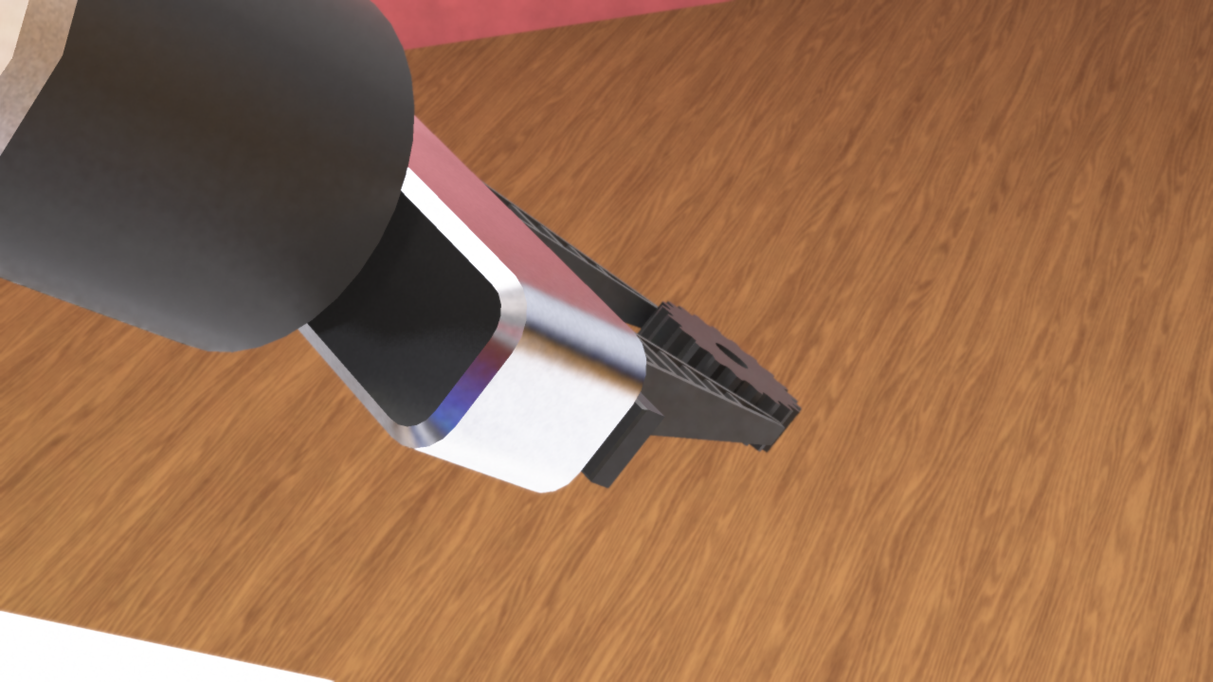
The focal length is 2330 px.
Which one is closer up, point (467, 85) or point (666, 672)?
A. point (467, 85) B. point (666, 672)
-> B
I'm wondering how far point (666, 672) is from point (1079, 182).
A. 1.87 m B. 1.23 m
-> B
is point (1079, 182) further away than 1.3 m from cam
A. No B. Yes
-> B
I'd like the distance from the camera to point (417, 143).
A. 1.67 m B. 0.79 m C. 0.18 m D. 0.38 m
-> D
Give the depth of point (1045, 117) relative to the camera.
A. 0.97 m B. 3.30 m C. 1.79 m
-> B
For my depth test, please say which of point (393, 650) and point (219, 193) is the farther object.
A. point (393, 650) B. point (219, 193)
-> A
